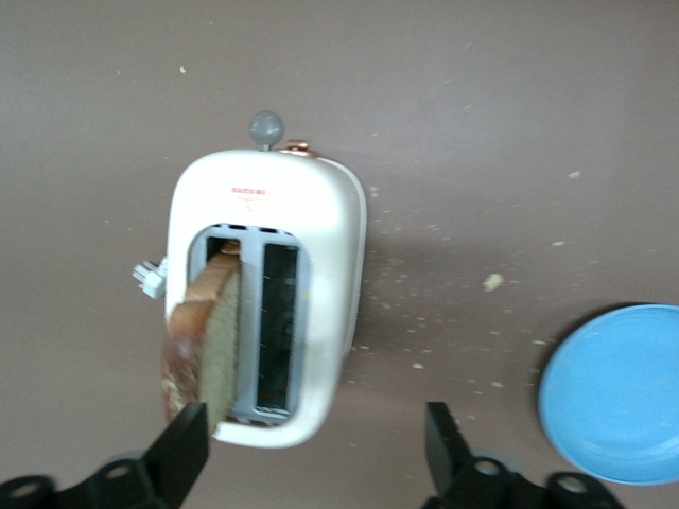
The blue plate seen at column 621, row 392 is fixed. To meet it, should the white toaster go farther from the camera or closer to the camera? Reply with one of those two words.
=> Farther.
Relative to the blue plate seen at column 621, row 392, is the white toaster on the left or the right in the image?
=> Left.
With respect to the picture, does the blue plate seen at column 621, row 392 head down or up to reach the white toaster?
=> Up.
